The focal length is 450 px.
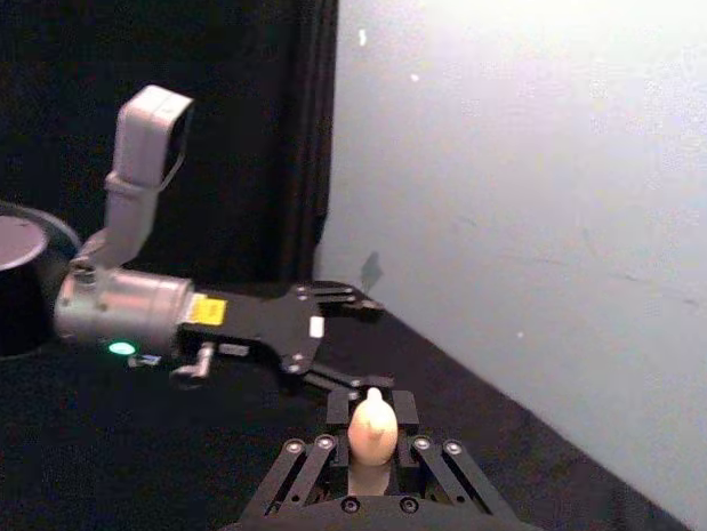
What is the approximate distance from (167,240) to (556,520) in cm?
81.8

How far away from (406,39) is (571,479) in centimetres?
63.4

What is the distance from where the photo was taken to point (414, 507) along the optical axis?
3.82 inches

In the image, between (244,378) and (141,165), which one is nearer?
(141,165)

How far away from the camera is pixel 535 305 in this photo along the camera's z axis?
505mm

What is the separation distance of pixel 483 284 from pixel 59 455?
473 mm

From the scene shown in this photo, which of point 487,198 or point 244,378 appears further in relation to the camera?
point 487,198

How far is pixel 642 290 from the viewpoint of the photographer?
40.2 cm

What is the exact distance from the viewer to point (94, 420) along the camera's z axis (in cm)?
39.6

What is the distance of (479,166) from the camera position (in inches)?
22.61

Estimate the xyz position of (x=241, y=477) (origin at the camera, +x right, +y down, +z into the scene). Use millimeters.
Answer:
(-89, 170, 357)

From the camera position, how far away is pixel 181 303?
30.2cm

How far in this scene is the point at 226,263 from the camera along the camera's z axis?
3.213ft

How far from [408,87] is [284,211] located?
15.19 inches

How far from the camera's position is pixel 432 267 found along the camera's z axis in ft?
2.18

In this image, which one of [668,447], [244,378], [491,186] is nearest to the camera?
[668,447]

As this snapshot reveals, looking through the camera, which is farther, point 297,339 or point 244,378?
point 244,378

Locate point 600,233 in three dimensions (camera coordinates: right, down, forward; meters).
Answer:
(0.239, -0.031, 0.436)

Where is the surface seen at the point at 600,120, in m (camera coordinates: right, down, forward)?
(0.237, -0.140, 0.431)

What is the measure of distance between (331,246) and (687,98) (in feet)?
2.25

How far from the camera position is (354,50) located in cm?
84.7

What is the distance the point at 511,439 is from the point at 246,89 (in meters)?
0.78

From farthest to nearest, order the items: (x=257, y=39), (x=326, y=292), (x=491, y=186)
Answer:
1. (x=257, y=39)
2. (x=491, y=186)
3. (x=326, y=292)
